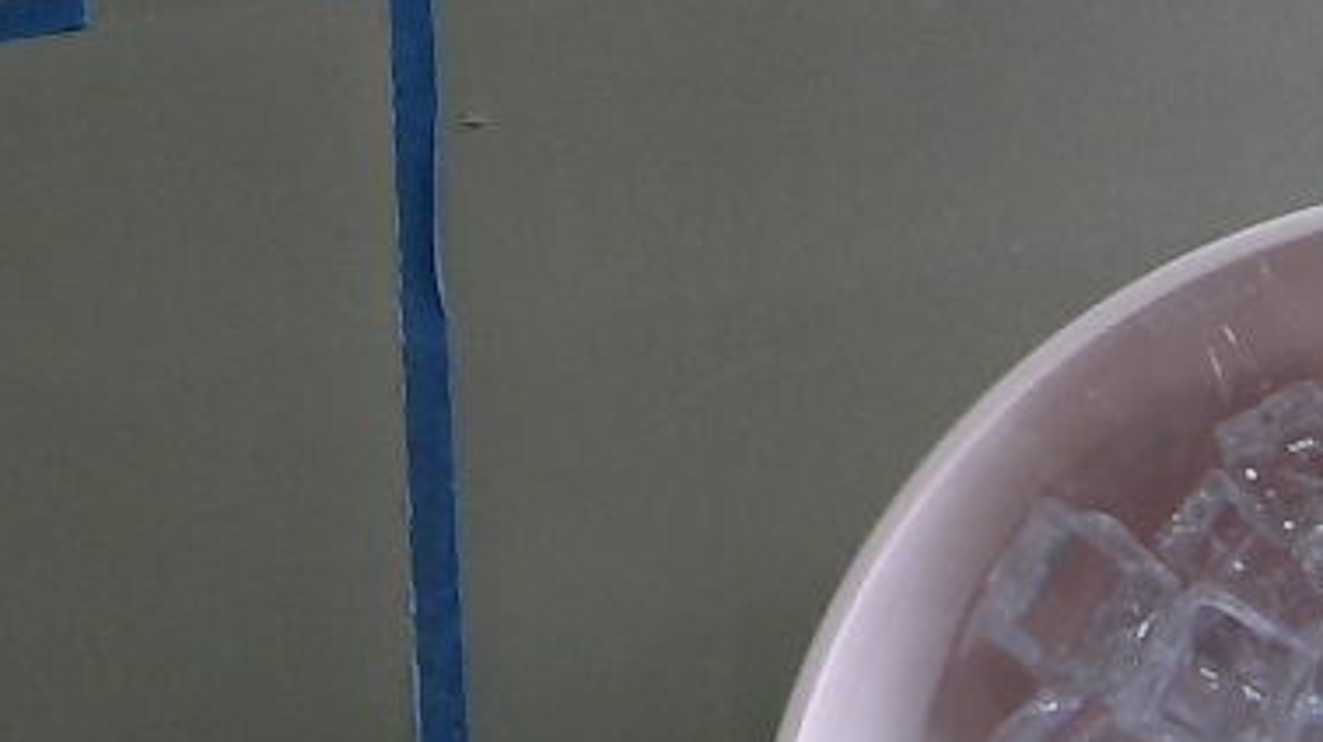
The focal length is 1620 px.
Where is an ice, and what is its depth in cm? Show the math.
Location: (1069, 600)
Opposite edges: (1029, 665), (1118, 527)
Apparent size = sqrt((1118 - 1029)**2 + (665 - 527)**2) = 164 px
Actual size ~ 2.7 cm
Distance = focal length * actual size / apparent size = 1620 * 2.7 / 164 = 26.7 cm
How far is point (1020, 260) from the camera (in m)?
0.318
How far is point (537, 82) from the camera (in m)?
0.336
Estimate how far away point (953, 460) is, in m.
0.215
